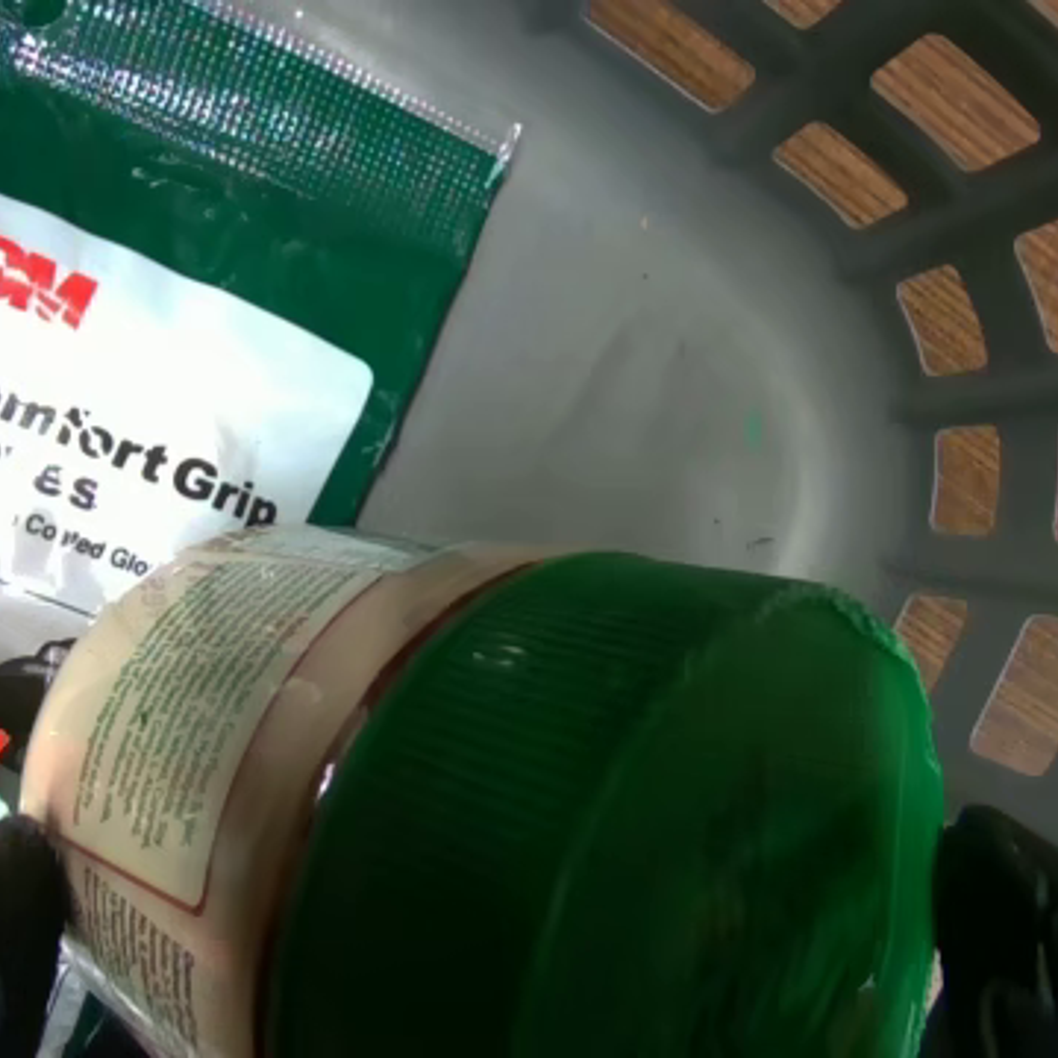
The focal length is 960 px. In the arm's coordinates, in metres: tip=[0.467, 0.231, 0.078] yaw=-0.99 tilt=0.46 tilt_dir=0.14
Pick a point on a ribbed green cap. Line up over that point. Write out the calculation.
Ribbed green cap: pixel (618, 865)
Spot straight below the gripper: (490, 868)
Gap right in the picture ≈ 0.002 m
Gap up in the picture ≈ 0.013 m
Picture right, in the arm's axes = (cos(yaw), sin(yaw)) = (cos(-0.99), sin(-0.99)) = (0.549, -0.836)
Picture up, in the arm's axes = (-sin(yaw), cos(yaw)) = (0.836, 0.549)
Move = gap right × picture right + gap up × picture up = 0.002 × (0.549, -0.836) + 0.013 × (0.836, 0.549) = (0.012, 0.005) m
Goal = tip + move = (0.467, 0.231) + (0.012, 0.005) = (0.479, 0.236) m
Length of the move = √(0.012² + 0.005²) = 0.013 m
Lined up before moving (within 0.02 m)? 0.013 < 0.02, so yes
